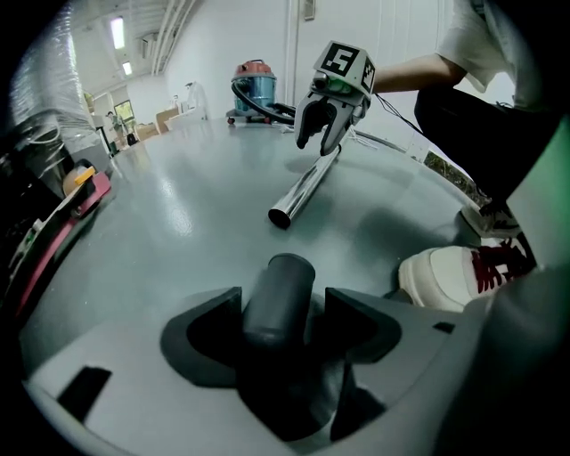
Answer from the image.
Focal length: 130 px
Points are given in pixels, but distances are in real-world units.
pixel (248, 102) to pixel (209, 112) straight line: 213.0 centimetres.
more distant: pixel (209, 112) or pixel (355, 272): Pixel (209, 112).
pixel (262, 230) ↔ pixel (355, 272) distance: 12.2 centimetres.
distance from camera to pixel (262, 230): 16.9 centimetres.
